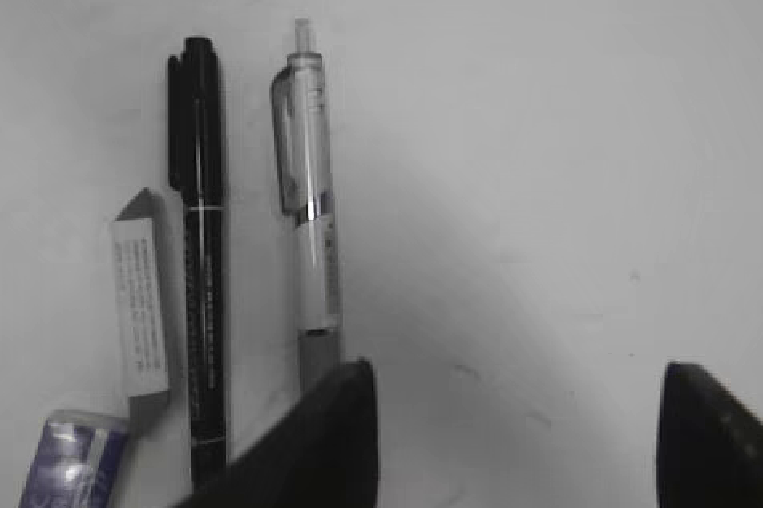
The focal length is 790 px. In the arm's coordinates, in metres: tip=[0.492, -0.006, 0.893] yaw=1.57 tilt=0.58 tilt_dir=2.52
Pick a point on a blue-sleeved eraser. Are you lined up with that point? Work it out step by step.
Blue-sleeved eraser: pixel (60, 502)
Going straight down, the gripper lands at: (358, 348)
Offset right in the picture ≈ -0.076 m
Offset up in the picture ≈ -0.035 m
Picture right, in the arm's axes = (cos(yaw), sin(yaw)) = (cos(1.57), sin(1.57)) = (0.001, 1.000)
Picture up, in the arm's axes = (-sin(yaw), cos(yaw)) = (-1.000, 0.001)
Move = offset right · picture right + offset up · picture up = -0.076 · (0.001, 1.000) + (-0.035) · (-1.000, 0.001) = (0.035, -0.076) m
Target = tip + move = (0.492, -0.006) + (0.035, -0.076) = (0.527, -0.082) m
Length of the move = √(0.035² + (-0.076)²) = 0.084 m
Lined up (within 0.02 m)? 0.084 ≥ 0.02, so no
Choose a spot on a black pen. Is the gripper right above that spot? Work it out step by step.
Black pen: pixel (201, 255)
Going straight down, the gripper lands at: (358, 348)
Offset right in the picture ≈ -0.046 m
Offset up in the picture ≈ 0.027 m
Picture right, in the arm's axes = (cos(yaw), sin(yaw)) = (cos(1.57), sin(1.57)) = (0.001, 1.000)
Picture up, in the arm's axes = (-sin(yaw), cos(yaw)) = (-1.000, 0.001)
Move = offset right · picture right + offset up · picture up = -0.046 · (0.001, 1.000) + 0.027 · (-1.000, 0.001) = (-0.027, -0.046) m
Target = tip + move = (0.492, -0.006) + (-0.027, -0.046) = (0.465, -0.052) m
Length of the move = √((-0.027)² + (-0.046)²) = 0.053 m
Lined up (within 0.02 m)? 0.053 ≥ 0.02, so no
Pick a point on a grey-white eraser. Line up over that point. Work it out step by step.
Grey-white eraser: pixel (141, 310)
Going straight down, the gripper lands at: (358, 348)
Offset right in the picture ≈ -0.059 m
Offset up in the picture ≈ 0.013 m
Picture right, in the arm's axes = (cos(yaw), sin(yaw)) = (cos(1.57), sin(1.57)) = (0.001, 1.000)
Picture up, in the arm's axes = (-sin(yaw), cos(yaw)) = (-1.000, 0.001)
Move = offset right · picture right + offset up · picture up = -0.059 · (0.001, 1.000) + 0.013 · (-1.000, 0.001) = (-0.013, -0.059) m
Target = tip + move = (0.492, -0.006) + (-0.013, -0.059) = (0.479, -0.065) m
Length of the move = √((-0.013)² + (-0.059)²) = 0.060 m
Lined up before moving (within 0.02 m)? 0.060 ≥ 0.02, so no
